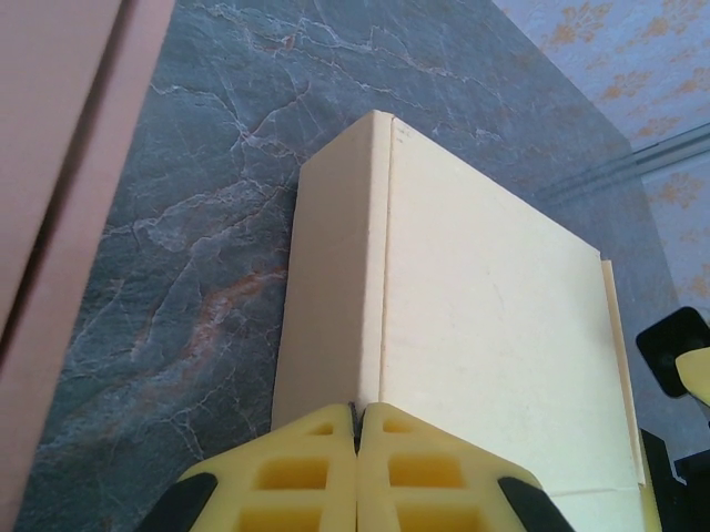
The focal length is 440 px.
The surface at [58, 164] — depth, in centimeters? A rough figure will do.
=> Somewhere near 6 cm.
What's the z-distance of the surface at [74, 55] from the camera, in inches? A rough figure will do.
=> I'd estimate 3 in.
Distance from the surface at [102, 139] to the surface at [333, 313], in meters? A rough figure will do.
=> It comes to 0.06 m.
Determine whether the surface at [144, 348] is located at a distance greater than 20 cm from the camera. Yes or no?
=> No.
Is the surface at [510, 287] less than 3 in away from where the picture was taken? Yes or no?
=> No.
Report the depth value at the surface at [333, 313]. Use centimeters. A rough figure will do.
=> About 11 cm from the camera.
